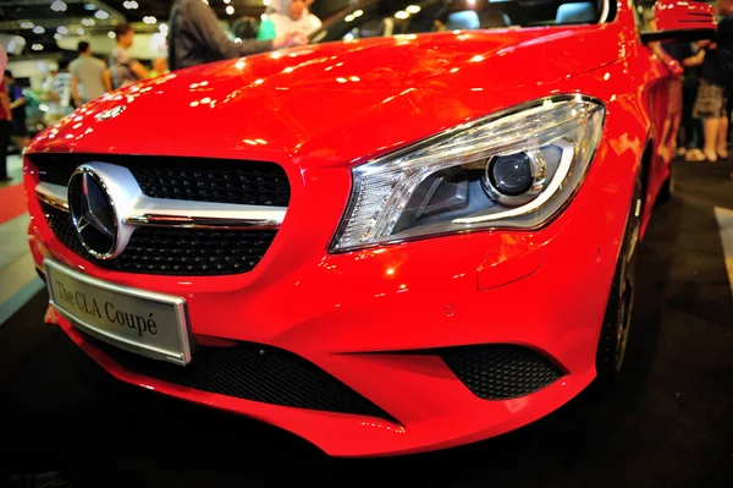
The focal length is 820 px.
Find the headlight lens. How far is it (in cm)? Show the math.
Pixel: (475, 176)
Endpoints: (341, 223), (600, 132)
Apparent size = √((600 − 341)² + (223 − 132)²) = 275 px
True size ≈ 57.9 cm
Distance = focal length × true size ÷ apparent size = 820 × 57.9 ÷ 275 = 172.6 cm
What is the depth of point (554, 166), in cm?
175.6
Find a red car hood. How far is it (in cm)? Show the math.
Pixel: (334, 98)
Endpoints: (31, 147), (617, 54)
Apparent size = √((617 − 31)² + (147 − 54)²) = 593 px
True size ≈ 139.0 cm
Distance = focal length × true size ÷ apparent size = 820 × 139.0 ÷ 593 = 192.2 cm
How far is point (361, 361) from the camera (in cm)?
168.8
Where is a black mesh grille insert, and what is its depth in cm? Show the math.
Pixel: (253, 377)
Endpoints: (89, 340), (395, 421)
Apparent size = √((395 − 89)² + (421 − 340)²) = 317 px
True size ≈ 70.5 cm
Distance = focal length × true size ÷ apparent size = 820 × 70.5 ÷ 317 = 182.4 cm
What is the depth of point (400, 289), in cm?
163.4
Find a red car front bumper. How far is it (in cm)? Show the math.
Pixel: (402, 313)
Endpoints: (50, 318), (607, 294)
Apparent size = √((607 − 50)² + (318 − 294)²) = 558 px
True size ≈ 115.4 cm
Distance = focal length × true size ÷ apparent size = 820 × 115.4 ÷ 558 = 169.6 cm
